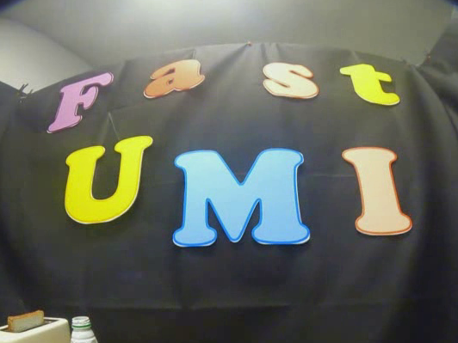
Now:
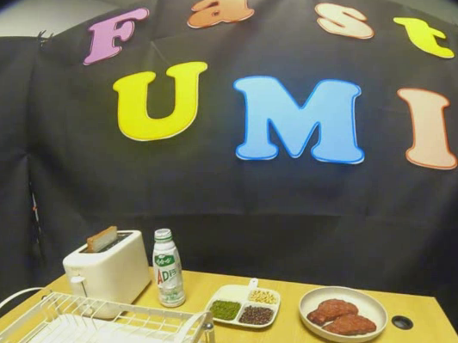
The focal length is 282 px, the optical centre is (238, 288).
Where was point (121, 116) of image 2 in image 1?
[68, 195]
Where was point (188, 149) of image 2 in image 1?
[128, 233]
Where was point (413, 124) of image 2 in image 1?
[360, 188]
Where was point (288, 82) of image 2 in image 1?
[229, 156]
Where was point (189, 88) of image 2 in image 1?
[133, 165]
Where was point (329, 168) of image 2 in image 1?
[272, 251]
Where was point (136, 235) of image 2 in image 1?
[61, 322]
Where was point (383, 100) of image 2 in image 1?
[327, 165]
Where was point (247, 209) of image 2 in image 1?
[184, 300]
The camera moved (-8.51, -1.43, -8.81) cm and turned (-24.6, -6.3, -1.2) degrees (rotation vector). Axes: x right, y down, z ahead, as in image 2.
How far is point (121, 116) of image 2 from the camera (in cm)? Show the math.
Match in image 1: (68, 195)
Lens distortion: too large to triangulate
Depth ≈ 64.5 cm
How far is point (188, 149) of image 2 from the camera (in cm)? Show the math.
Match in image 1: (128, 233)
Lens distortion: too large to triangulate
Depth ≈ 69.3 cm
